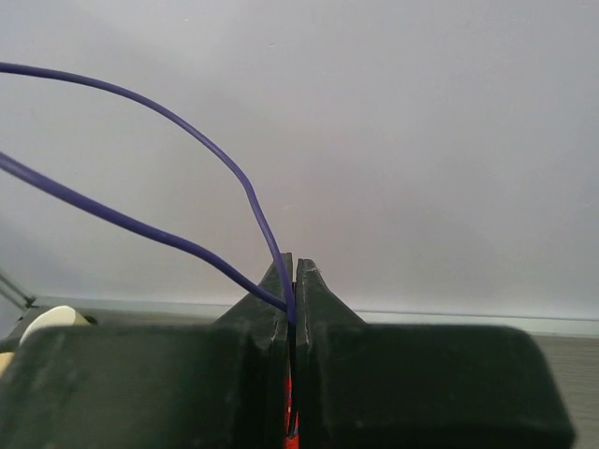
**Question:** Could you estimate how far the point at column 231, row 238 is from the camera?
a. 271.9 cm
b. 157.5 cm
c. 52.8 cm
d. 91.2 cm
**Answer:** c

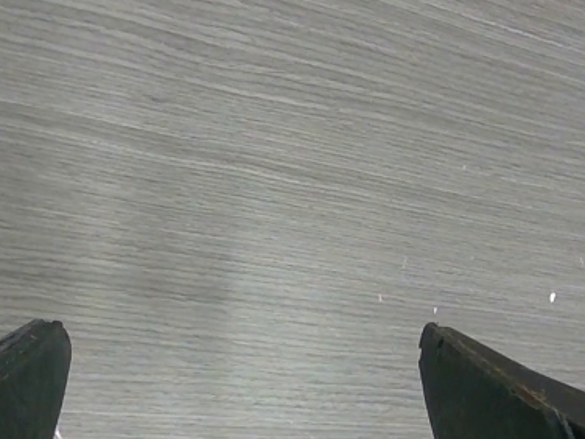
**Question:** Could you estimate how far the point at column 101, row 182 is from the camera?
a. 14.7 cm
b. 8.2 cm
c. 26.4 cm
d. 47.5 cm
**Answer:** c

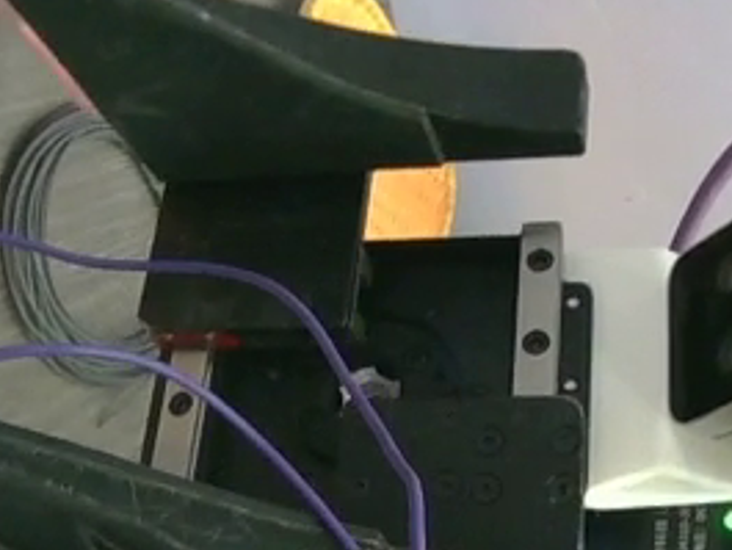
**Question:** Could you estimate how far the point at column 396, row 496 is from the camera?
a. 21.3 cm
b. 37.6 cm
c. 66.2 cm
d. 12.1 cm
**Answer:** a

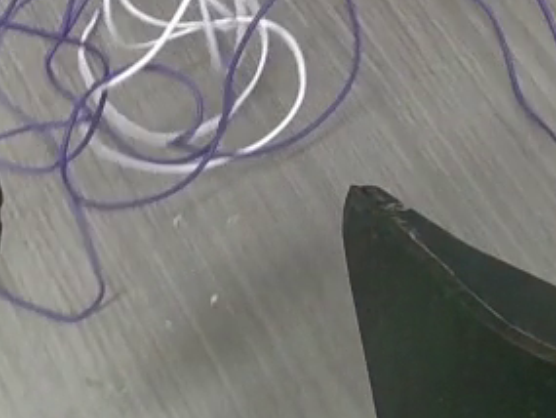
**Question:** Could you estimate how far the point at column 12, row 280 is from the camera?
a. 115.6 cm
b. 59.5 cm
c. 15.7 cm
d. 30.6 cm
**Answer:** d

